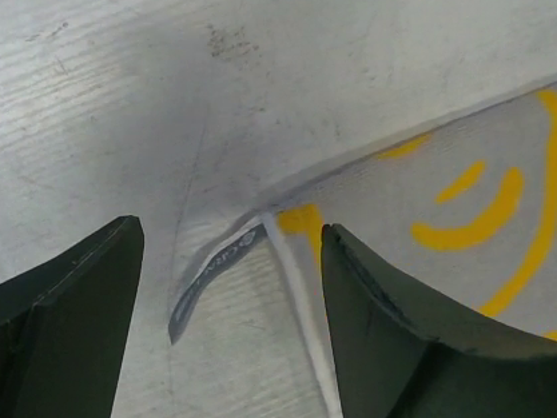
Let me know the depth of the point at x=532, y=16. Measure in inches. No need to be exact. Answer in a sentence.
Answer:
Looking through the camera, the point at x=532, y=16 is about 9 in away.
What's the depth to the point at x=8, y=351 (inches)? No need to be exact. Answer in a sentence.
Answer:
The point at x=8, y=351 has a depth from the camera of 3 in.
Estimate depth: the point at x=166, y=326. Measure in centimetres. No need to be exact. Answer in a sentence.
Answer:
Relative to the camera, the point at x=166, y=326 sits at a depth of 22 cm.
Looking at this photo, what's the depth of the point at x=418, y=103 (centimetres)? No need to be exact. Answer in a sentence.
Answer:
The point at x=418, y=103 lies at roughly 22 cm from the camera.
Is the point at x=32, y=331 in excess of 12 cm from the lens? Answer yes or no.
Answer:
No
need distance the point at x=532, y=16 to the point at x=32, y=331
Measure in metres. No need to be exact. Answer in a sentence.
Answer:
The distance from the point at x=532, y=16 to the point at x=32, y=331 is 0.22 m.
